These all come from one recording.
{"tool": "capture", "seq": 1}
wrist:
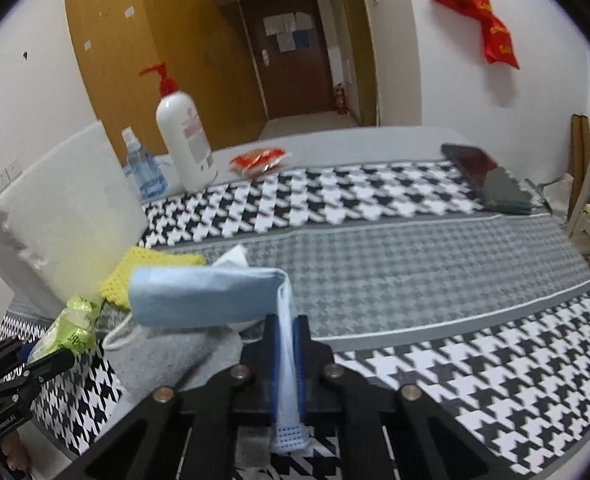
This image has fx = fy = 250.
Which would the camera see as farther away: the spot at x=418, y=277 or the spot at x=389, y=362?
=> The spot at x=418, y=277 lies farther out.
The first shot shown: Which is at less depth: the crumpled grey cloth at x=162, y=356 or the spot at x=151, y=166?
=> the crumpled grey cloth at x=162, y=356
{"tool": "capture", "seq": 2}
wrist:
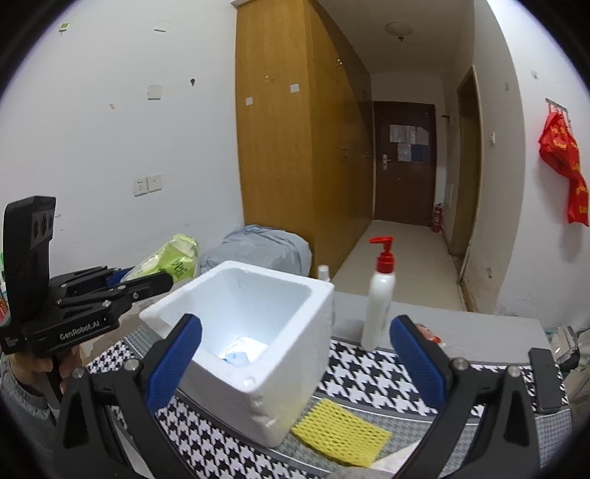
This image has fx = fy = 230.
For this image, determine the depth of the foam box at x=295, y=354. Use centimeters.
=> Its depth is about 18.6 centimetres.
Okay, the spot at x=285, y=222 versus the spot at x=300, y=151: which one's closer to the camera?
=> The spot at x=300, y=151 sits closer.
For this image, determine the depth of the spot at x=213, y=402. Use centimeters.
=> I'd say 19.1 centimetres.
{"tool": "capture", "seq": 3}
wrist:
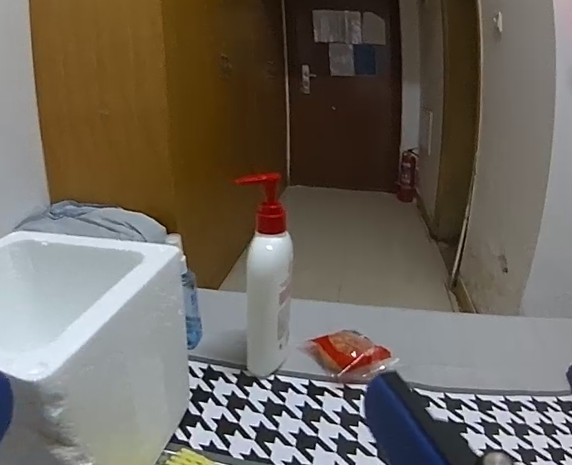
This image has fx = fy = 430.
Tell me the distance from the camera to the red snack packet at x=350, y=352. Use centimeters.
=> The camera is 41.2 centimetres from the red snack packet at x=350, y=352.
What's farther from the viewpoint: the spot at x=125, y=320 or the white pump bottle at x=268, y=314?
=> The white pump bottle at x=268, y=314, by depth.
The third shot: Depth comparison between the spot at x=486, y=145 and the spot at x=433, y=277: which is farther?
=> The spot at x=433, y=277 is further away.
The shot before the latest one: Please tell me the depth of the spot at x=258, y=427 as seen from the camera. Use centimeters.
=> Approximately 16.6 centimetres.
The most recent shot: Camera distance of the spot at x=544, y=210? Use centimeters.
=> That's 113.7 centimetres.
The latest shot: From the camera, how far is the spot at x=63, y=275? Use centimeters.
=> Roughly 32.1 centimetres.
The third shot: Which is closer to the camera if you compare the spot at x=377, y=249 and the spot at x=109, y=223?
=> The spot at x=109, y=223 is closer.
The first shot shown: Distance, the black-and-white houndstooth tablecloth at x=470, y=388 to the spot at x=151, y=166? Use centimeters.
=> Estimated: 46.2 centimetres.
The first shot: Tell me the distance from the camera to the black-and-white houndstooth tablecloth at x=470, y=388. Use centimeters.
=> Roughly 9.8 centimetres from the viewpoint.
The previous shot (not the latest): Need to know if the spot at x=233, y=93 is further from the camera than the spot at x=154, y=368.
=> Yes.
